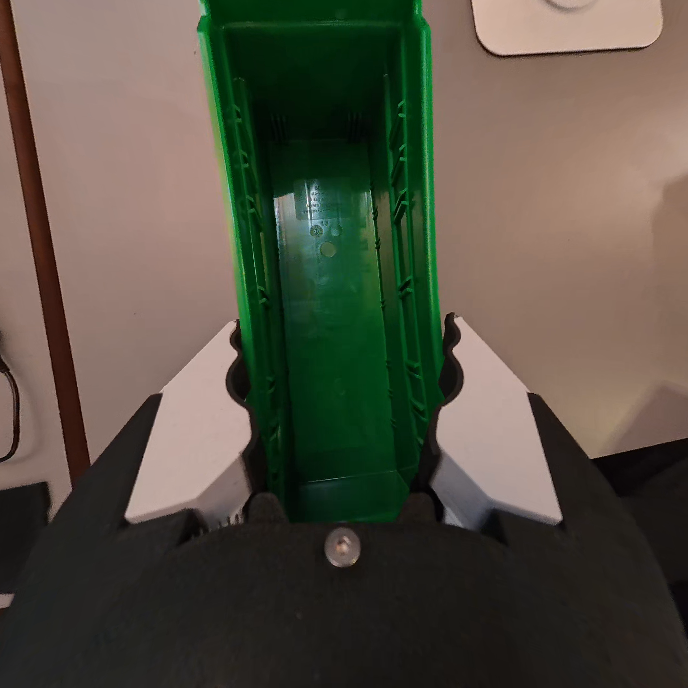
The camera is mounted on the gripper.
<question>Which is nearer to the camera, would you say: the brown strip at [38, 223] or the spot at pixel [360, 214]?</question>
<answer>Closer: the spot at pixel [360, 214]</answer>
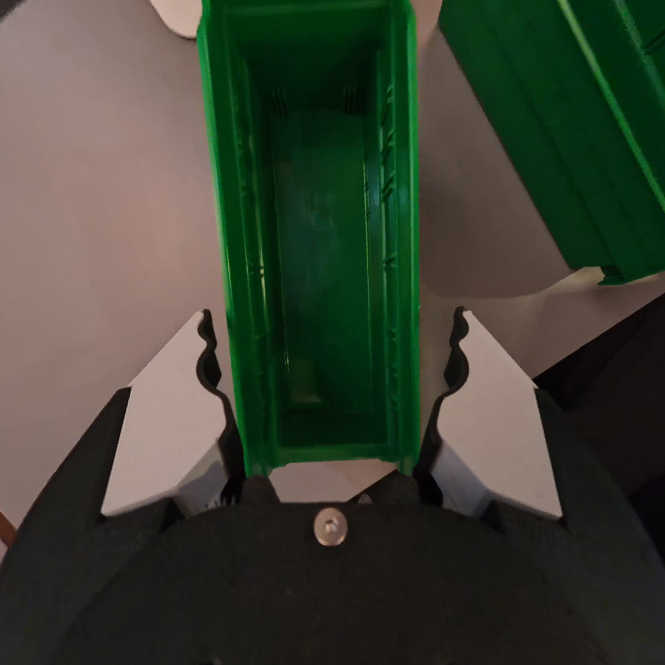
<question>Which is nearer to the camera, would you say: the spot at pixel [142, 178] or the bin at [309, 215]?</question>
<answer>Closer: the bin at [309, 215]</answer>
